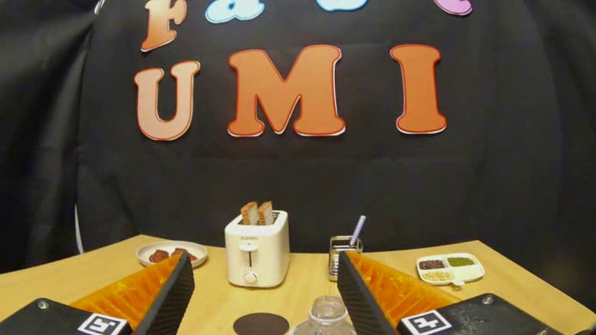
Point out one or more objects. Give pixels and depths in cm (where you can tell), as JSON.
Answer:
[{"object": "small cup", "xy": [343, 252]}, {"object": "small plate", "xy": [162, 254]}, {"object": "divided white dish", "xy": [450, 267], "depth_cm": 53.5}, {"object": "dark round coaster", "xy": [261, 326], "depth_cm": 34.9}, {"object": "white toaster", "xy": [257, 250], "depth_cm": 51.7}]

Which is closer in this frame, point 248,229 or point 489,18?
point 248,229

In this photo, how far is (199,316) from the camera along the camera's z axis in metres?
0.365

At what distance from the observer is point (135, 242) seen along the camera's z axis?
2.369 feet

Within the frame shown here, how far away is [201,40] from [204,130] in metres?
0.358

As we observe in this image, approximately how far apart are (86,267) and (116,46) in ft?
3.197

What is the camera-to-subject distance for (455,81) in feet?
2.350

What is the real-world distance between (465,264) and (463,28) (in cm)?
78.5

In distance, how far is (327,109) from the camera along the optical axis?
756 mm

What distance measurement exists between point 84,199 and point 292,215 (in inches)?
31.86

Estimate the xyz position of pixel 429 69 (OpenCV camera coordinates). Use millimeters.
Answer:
(387, -307, 725)

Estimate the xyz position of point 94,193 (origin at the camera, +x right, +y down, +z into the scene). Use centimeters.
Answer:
(-75.4, 13.7, 88.7)

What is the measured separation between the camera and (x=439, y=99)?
72.3 centimetres

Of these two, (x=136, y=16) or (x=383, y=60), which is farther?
(x=136, y=16)

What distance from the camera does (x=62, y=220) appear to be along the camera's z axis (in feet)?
2.639

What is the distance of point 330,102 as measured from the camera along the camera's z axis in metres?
0.754

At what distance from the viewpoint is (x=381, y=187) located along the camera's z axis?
0.748 m
